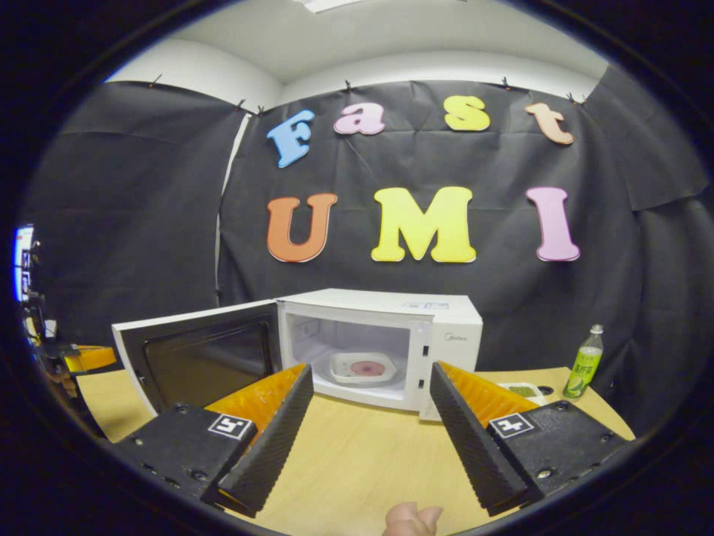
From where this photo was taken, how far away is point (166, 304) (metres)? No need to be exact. 0.77m from the camera.
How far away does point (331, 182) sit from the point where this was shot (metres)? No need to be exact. 0.88m.
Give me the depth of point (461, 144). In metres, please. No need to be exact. Approximately 0.74m.
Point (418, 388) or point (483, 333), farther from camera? Farther: point (483, 333)
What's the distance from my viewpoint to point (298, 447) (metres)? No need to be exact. I'd say 0.28m.
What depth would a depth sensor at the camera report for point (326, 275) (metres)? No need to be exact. 0.86m from the camera.
